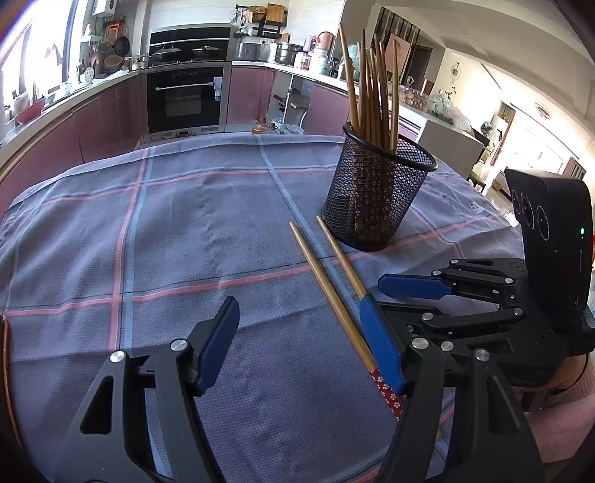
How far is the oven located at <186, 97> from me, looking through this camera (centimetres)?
About 165.1 centimeters.

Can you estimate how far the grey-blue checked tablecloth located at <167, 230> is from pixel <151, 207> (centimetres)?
About 4.1 centimeters.

